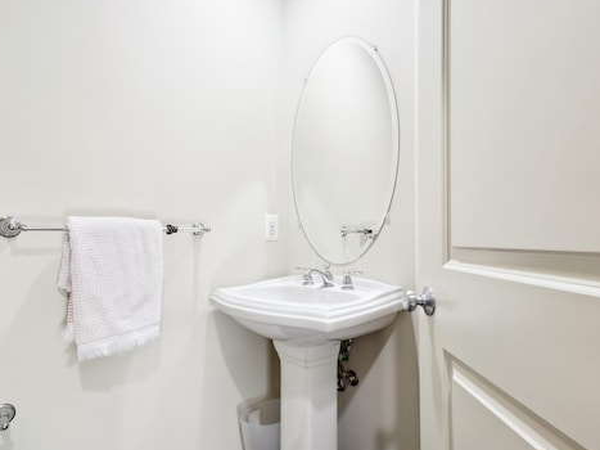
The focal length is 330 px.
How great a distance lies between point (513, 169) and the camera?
0.56 m

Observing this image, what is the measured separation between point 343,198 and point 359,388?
797 millimetres

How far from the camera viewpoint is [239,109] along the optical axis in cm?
150

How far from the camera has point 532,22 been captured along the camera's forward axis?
52cm

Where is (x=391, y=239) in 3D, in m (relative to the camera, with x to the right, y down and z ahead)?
(0.33, 0.06, 1.30)

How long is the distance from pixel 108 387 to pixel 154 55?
1.19m

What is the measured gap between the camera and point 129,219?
1033 millimetres

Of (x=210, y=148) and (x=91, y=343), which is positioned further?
(x=210, y=148)

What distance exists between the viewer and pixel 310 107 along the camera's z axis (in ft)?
5.22

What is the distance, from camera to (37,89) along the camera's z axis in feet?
3.09

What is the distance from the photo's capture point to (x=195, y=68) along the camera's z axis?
1.34 metres

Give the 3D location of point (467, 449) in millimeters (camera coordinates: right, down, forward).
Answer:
(316, 432, 657)

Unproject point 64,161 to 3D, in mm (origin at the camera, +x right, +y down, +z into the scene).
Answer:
(-739, -198, 982)

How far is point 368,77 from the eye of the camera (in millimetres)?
1396

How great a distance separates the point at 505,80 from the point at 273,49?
4.42 feet

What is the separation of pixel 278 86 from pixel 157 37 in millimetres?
623

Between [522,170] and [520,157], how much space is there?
0.02 metres

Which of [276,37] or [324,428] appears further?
[276,37]

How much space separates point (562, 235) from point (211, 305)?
1.17 m

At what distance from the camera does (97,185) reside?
1044 mm

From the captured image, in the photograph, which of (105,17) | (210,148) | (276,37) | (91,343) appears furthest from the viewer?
(276,37)

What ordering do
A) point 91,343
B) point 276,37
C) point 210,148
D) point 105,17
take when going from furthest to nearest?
point 276,37 → point 210,148 → point 105,17 → point 91,343

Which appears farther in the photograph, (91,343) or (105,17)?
(105,17)
